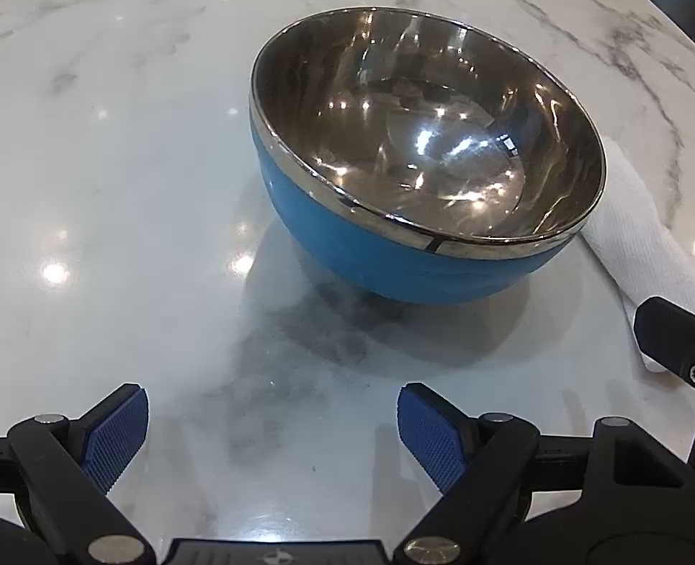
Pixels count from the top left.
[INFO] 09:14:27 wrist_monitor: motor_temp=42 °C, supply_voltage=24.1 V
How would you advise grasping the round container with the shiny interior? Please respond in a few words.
Grip its rim firmly, keeping it level

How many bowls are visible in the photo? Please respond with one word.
One

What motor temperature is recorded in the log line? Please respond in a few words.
42 °C

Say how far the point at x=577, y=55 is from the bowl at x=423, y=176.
About 27.8 centimetres.

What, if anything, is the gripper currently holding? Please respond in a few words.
Nothing; the gripper is empty

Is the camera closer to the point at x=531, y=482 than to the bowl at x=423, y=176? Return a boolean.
True

